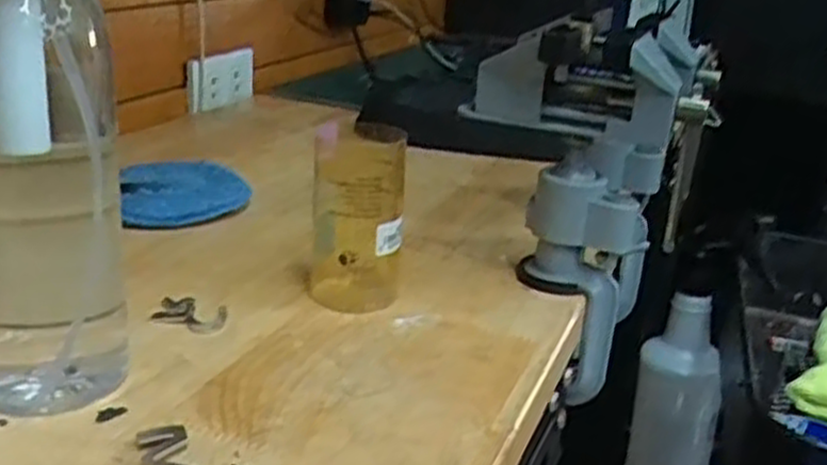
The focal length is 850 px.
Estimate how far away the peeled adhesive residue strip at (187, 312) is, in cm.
45.0
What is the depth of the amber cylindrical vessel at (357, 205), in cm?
47.3
